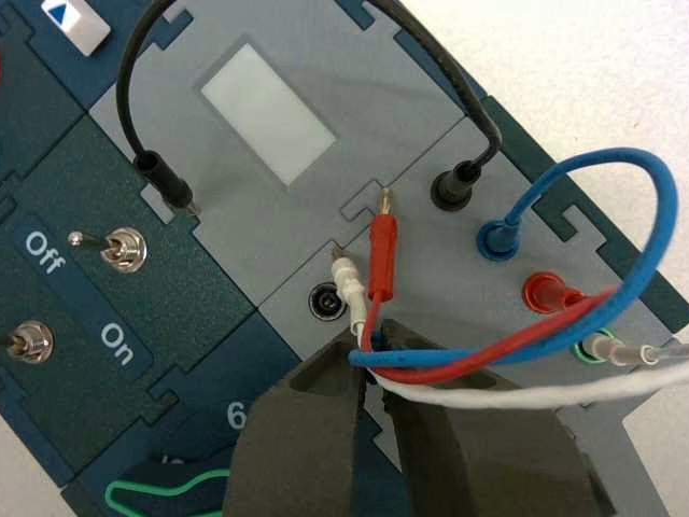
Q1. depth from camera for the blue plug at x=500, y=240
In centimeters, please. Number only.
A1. 14.4

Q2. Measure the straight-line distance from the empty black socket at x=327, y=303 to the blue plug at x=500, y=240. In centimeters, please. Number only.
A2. 5.9

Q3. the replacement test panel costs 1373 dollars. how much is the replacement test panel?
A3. the replacement test panel costs 1373 dollars.

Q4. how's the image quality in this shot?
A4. a bit soft and grainy

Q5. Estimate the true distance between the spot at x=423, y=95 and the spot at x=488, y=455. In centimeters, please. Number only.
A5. 11.4

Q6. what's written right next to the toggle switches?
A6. the words off and on are printed next to the toggle switches.

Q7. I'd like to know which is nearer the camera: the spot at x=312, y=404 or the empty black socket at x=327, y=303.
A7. spot at x=312, y=404

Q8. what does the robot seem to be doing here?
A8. handling cable plugs on a panel

